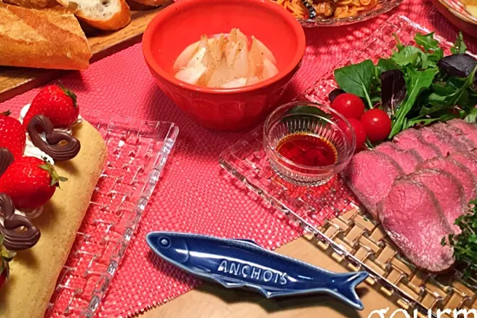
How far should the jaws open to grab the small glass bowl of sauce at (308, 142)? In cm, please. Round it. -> 8 centimeters.
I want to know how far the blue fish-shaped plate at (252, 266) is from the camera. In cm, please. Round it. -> 64 centimeters.
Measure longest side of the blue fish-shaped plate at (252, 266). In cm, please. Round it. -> 17 centimeters.
